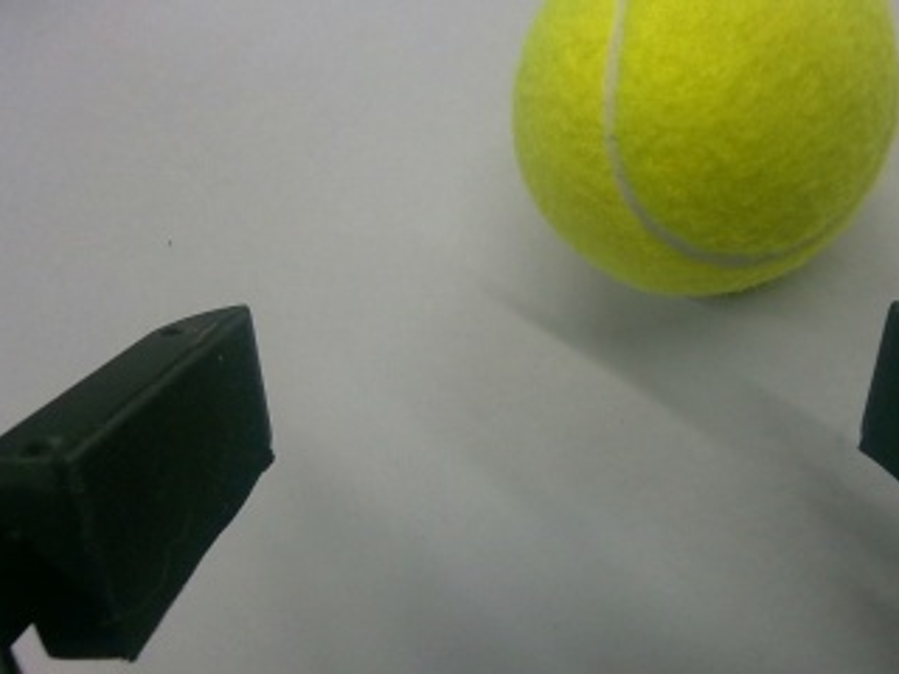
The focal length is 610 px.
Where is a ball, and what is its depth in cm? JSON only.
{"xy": [706, 133], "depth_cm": 8.3}
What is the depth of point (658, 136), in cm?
8.5
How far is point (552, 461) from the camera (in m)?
0.126
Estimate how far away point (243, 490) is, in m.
0.081
